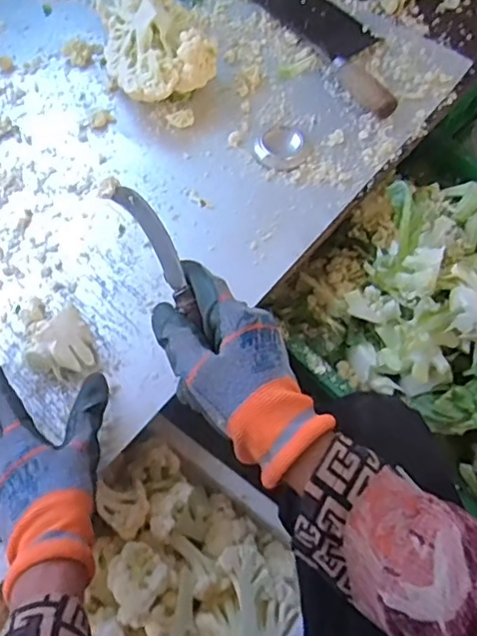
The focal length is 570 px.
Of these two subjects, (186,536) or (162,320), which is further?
(186,536)

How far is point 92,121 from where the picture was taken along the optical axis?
0.620 m

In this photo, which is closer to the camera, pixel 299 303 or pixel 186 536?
pixel 186 536

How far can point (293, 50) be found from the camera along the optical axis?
654 millimetres

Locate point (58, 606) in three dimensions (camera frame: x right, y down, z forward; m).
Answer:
(-0.107, 0.168, 0.364)

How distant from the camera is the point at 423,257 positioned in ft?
1.772

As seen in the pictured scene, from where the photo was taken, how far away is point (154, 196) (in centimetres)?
59.0

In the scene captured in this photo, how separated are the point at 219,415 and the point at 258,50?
0.489m

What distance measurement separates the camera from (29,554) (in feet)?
1.310

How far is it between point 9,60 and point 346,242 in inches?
17.81

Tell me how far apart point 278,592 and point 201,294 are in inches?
11.13

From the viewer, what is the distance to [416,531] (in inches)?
13.28

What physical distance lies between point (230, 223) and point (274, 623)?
352 mm

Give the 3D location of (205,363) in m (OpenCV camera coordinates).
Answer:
(-0.021, 0.027, 0.363)

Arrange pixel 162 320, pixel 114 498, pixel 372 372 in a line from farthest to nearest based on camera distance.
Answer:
pixel 372 372 > pixel 114 498 > pixel 162 320

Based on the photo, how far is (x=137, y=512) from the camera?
513mm

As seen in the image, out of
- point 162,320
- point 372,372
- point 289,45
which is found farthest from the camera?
point 289,45

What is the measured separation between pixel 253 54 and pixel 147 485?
0.497 metres

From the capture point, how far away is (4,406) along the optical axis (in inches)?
17.65

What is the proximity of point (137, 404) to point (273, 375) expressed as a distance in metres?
0.182

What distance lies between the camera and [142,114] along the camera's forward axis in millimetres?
628

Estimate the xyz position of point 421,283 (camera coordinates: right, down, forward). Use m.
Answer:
(0.169, -0.034, 0.535)
